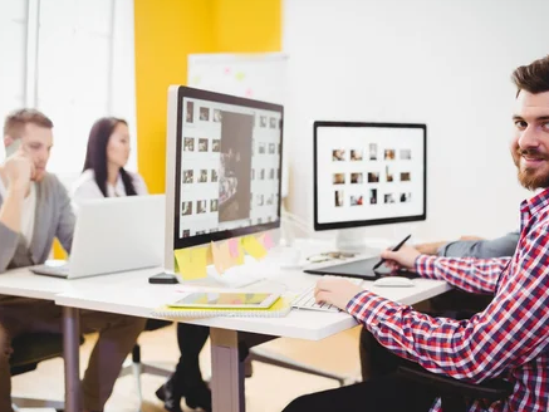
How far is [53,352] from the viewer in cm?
240

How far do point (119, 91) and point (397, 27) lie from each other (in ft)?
6.16

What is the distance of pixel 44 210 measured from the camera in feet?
8.93

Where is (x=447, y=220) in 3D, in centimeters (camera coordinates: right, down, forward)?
(110, 9, 457)

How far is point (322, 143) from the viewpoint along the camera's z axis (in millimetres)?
2626

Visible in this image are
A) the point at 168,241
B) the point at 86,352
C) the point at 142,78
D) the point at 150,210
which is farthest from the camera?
the point at 142,78

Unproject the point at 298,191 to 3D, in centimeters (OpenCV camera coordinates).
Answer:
(17, -10, 515)

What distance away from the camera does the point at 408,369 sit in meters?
1.30

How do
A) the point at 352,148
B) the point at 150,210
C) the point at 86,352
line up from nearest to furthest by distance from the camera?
the point at 150,210, the point at 352,148, the point at 86,352

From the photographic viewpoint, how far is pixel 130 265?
7.43 feet

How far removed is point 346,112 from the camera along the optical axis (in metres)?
4.93

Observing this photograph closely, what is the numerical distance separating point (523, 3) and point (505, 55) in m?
0.31

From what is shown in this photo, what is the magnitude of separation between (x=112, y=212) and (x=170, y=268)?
39 centimetres

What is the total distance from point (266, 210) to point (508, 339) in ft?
3.81

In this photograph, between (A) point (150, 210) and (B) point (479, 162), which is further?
(B) point (479, 162)

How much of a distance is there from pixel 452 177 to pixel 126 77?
7.35 feet

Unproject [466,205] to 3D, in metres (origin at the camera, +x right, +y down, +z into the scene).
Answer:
(1.20, 0.00, 4.50)

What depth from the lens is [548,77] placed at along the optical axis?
1394mm

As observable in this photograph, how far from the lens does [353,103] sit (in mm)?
4888

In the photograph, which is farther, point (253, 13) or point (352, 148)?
point (253, 13)

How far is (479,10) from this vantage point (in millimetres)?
4388

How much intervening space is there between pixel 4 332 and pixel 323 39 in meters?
3.34

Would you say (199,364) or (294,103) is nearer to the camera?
(199,364)
